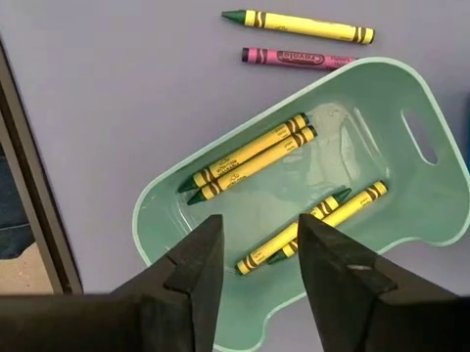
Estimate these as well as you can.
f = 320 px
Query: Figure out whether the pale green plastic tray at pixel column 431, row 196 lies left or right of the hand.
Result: The pale green plastic tray at pixel column 431, row 196? right.
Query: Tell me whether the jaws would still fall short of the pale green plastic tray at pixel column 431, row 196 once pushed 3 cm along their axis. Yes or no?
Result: yes
